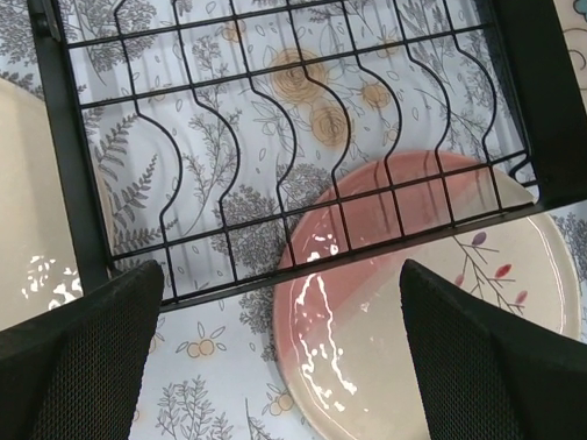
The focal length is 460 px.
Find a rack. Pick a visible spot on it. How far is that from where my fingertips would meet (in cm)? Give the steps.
Where the fingertips would meet: at (279, 270), depth ≈ 14.9 cm
Rack: at (176, 34), depth ≈ 30.0 cm
Forward = object depth - fingertip depth = 30.0 - 14.9 = 15.1 cm
Right of the fingertips ≈ -7.0 cm
Down from the fingertips ≈ -13.6 cm
Distance = √(forward² + right² + down²) = √(15.1² + (-7.0)² + (-13.6)²) = 21.5 cm
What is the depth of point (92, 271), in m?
0.228
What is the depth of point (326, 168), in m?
0.306
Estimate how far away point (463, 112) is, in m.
0.324
